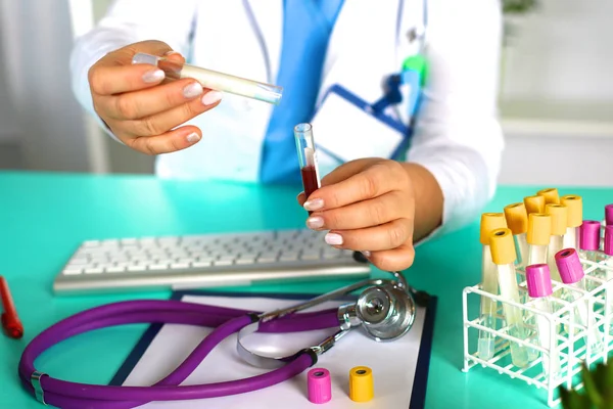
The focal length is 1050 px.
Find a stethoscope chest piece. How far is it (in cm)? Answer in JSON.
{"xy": [385, 312], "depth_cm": 77.4}
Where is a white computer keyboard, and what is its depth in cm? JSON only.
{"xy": [206, 263], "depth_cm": 90.6}
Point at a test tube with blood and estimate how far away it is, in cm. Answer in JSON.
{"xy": [307, 157], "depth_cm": 73.9}
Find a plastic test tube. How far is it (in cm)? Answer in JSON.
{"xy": [214, 79], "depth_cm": 73.7}
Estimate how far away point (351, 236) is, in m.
0.75
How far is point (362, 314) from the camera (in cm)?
77.3
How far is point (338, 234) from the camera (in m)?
0.75
